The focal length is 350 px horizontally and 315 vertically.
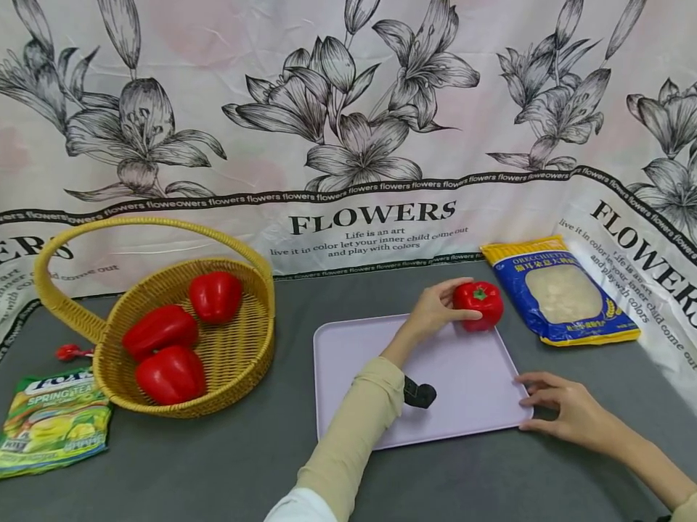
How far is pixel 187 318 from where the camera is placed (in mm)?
546

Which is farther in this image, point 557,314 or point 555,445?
point 557,314

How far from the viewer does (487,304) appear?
523 mm

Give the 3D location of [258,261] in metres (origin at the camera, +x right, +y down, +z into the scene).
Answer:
(-0.108, 0.001, 0.445)

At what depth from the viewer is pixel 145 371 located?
0.492 metres

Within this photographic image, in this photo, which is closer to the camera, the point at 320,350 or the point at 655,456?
the point at 655,456

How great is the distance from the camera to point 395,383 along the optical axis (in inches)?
15.86

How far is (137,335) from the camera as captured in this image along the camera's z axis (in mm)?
529

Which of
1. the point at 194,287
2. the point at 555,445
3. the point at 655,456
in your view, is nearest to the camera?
the point at 655,456

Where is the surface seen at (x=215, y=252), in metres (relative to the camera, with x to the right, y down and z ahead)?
(-0.221, -0.016, 0.623)

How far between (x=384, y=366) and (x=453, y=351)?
197mm

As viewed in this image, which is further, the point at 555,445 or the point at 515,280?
the point at 515,280

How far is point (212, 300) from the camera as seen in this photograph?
57.7cm

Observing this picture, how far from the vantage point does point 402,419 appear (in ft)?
1.606

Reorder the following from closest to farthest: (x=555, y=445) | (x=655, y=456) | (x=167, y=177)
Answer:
1. (x=655, y=456)
2. (x=555, y=445)
3. (x=167, y=177)

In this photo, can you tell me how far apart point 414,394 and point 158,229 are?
478mm

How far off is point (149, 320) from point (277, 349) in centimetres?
18.6

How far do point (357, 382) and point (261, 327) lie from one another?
0.818ft

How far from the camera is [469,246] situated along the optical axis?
71.9 centimetres

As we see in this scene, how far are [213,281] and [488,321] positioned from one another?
44.3 cm

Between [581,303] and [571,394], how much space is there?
0.780 feet

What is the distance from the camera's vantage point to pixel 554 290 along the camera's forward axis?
24.07 inches

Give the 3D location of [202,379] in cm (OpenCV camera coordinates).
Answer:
(-20.3, 18.5, 52.1)
